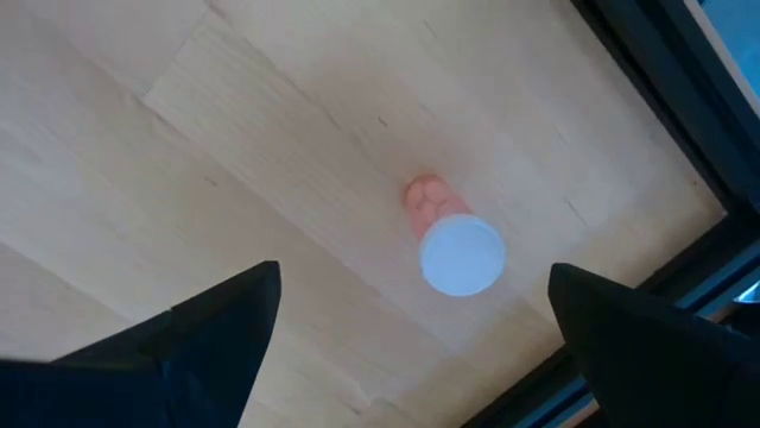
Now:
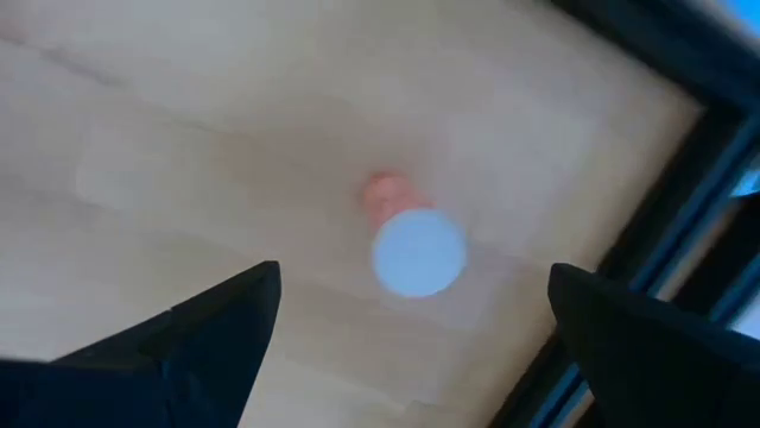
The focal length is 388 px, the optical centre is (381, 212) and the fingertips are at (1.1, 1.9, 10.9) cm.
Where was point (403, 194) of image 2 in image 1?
[450, 199]
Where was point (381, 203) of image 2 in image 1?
[428, 204]
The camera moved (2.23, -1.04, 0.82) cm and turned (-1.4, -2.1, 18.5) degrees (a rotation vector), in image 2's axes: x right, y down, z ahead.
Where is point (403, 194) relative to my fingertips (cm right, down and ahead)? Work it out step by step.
Match in image 1: (450, 199)
Lens distortion: small
Corrected for the turn = (450, 199) rotated by (1.4, 2.1, -18.5) degrees = (455, 166)
Parallax in x = 455 - 403 = 52 px
Pixels from centre = 455 - 381 = 74 px
Depth = (focal length × move right - pixels from centre × move ahead) / parallax = (388 × 2.23 - 74 × 0.82) / 52 = (865.24 - 60.68) / 52 = 804.56 / 52 = 15.5 cm
Right of the camera = (x - centre x) × depth / focal length = (403 - 381) × 15.5 / 388 = 0.9 cm
Down from the camera = (y - centre y) × depth / focal length = (194 - 212) × 15.5 / 388 = -0.7 cm
Offset = (right, down, depth) - fingertips = (0.9, -0.7, 15.5) - (1.1, 1.9, 10.9) = (-0.2, -2.6, 4.6) cm
Between the fingers? no
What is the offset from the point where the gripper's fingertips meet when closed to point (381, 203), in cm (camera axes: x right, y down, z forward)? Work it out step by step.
Match in image 1: (428, 204)
Lens distortion: small
Corrected for the turn = (428, 204) rotated by (1.4, 2.1, -18.5) degrees = (436, 178)
Parallax in x = 436 - 381 = 55 px
Pixels from centre = 436 - 381 = 55 px
Depth = (focal length × move right - pixels from centre × move ahead) / parallax = (388 × 2.23 - 55 × 0.82) / 55 = (865.24 - 45.1) / 55 = 820.14 / 55 = 14.9 cm
Right of the camera = (x - centre x) × depth / focal length = (381 - 381) × 14.9 / 388 = 0.0 cm
Down from the camera = (y - centre y) × depth / focal length = (203 - 212) × 14.9 / 388 = -0.3 cm
Offset = (right, down, depth) - fingertips = (0.0, -0.3, 14.9) - (1.1, 1.9, 10.9) = (-1.1, -2.2, 4.0) cm
Between the fingers? no
